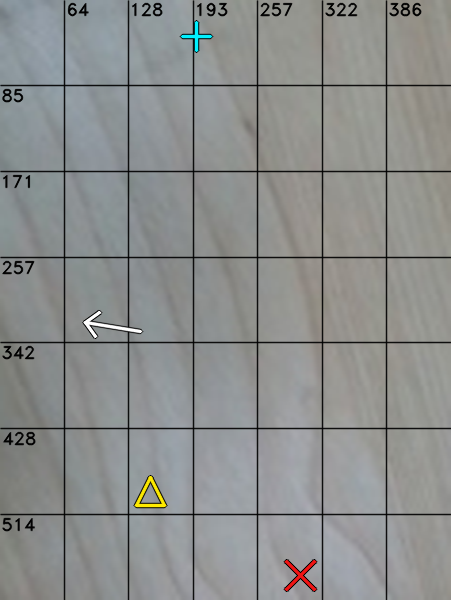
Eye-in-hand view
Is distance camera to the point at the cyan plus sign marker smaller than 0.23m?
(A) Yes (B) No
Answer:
A
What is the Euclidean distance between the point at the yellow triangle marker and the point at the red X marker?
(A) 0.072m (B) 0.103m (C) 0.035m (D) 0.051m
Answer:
C
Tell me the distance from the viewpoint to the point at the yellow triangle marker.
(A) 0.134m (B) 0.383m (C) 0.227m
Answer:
A
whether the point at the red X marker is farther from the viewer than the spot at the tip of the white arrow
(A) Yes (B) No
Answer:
A
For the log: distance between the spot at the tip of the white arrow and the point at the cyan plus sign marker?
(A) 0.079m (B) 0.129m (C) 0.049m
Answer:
C
